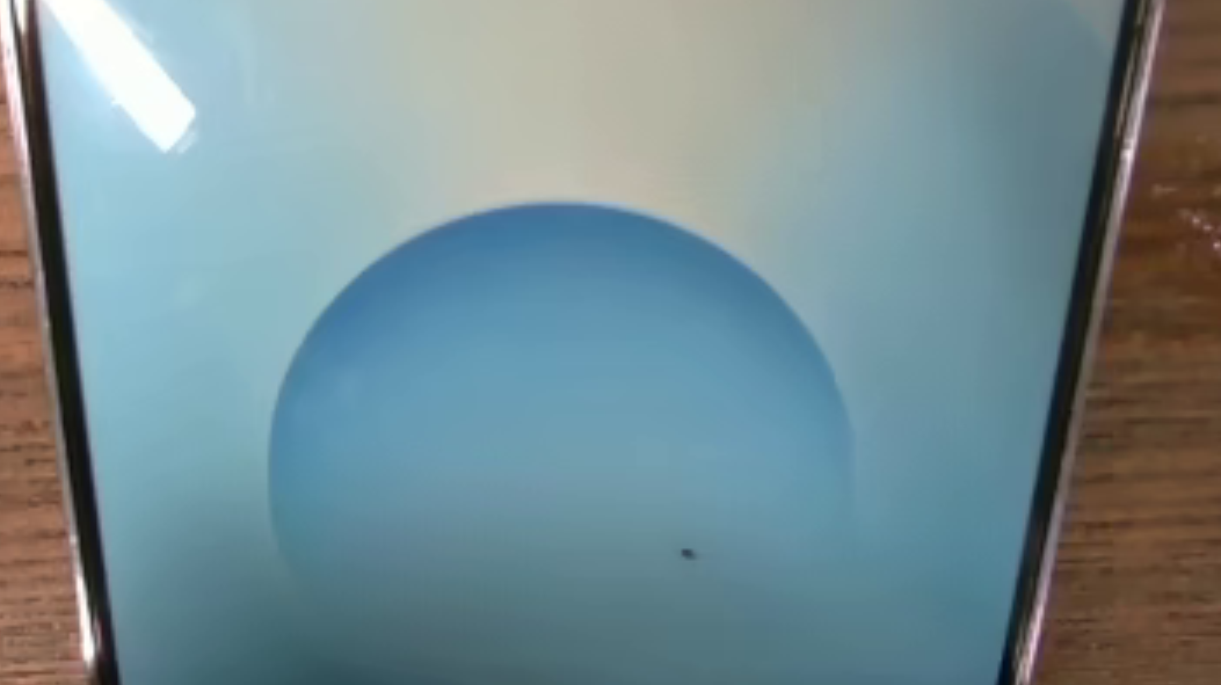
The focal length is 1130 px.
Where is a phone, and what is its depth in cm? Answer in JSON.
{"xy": [575, 95], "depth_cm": 6.8}
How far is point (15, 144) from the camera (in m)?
0.091
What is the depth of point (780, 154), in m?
0.069
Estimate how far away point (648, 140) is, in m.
0.069
